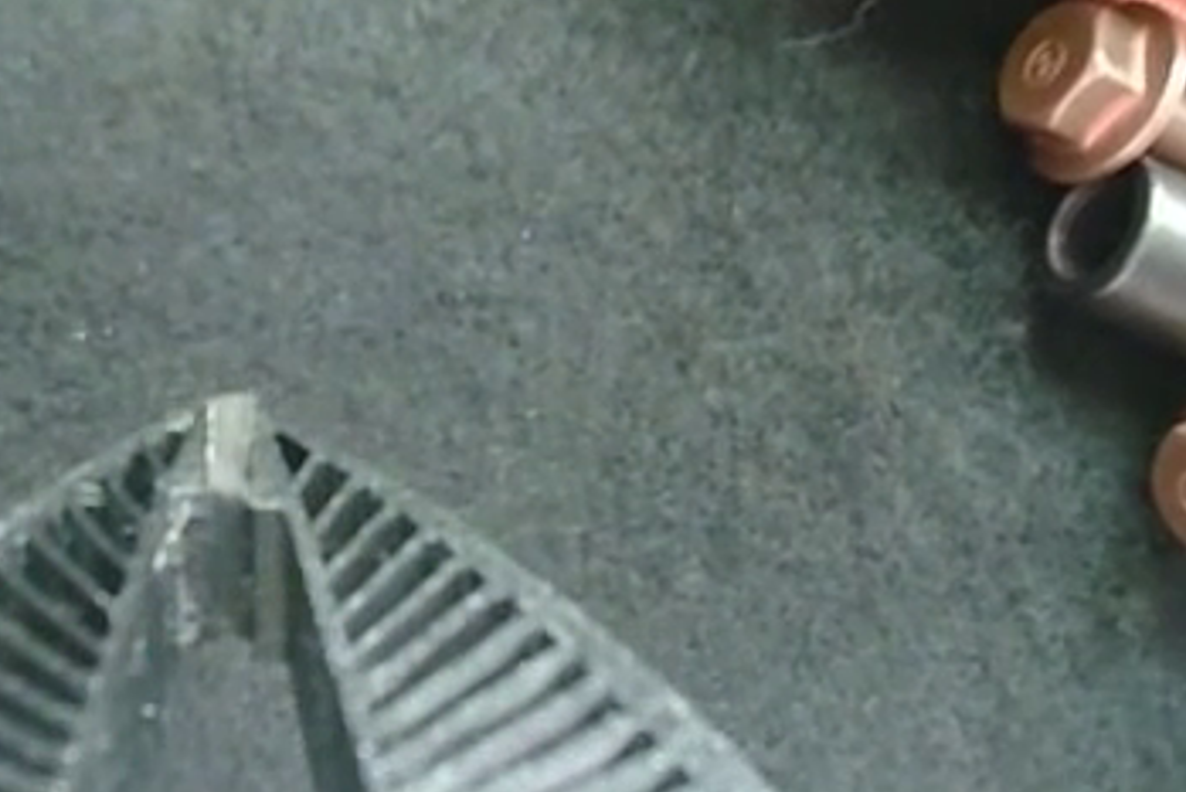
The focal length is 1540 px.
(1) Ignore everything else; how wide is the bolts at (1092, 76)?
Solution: 1.7 cm
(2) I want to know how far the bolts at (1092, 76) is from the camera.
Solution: 14.5 cm
